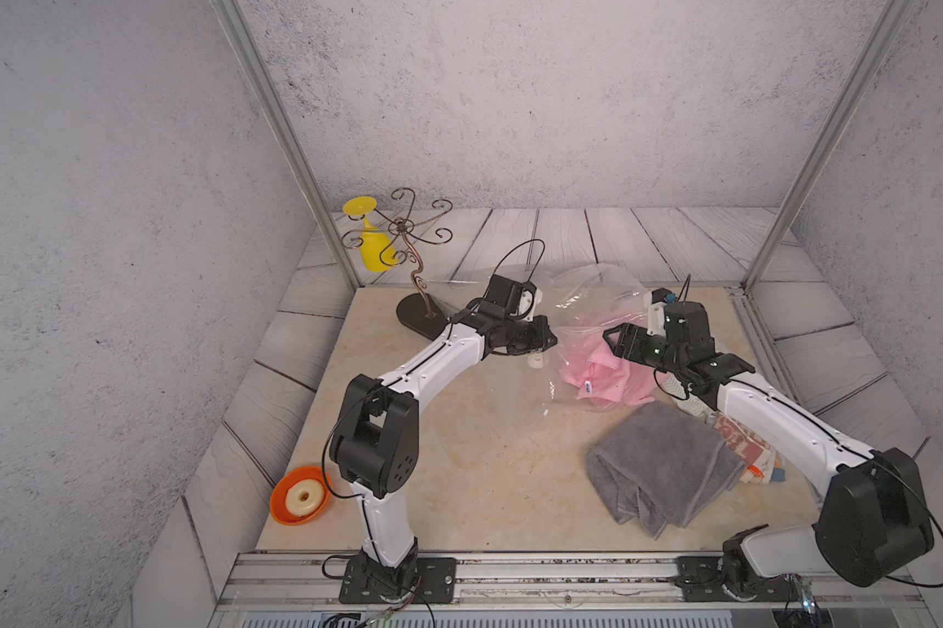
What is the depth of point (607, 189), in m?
1.046
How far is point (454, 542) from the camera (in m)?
0.797
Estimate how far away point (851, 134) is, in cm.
87.8
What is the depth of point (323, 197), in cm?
104.1
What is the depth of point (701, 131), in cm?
92.9
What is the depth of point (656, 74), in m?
0.843
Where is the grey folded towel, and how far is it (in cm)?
(659, 468), 83.4 cm
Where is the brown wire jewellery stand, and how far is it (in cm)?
(402, 226), 92.0 cm
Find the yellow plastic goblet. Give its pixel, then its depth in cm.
(376, 246), 98.1 cm
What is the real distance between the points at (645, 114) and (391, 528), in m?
0.925
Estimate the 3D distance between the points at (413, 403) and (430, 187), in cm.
69.5
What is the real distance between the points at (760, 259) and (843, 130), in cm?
37.1
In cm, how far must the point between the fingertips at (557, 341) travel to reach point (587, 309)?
14.5
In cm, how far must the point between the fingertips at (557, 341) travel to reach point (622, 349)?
16.5
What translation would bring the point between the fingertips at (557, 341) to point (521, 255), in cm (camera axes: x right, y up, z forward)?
-7.3, 16.3, -15.0
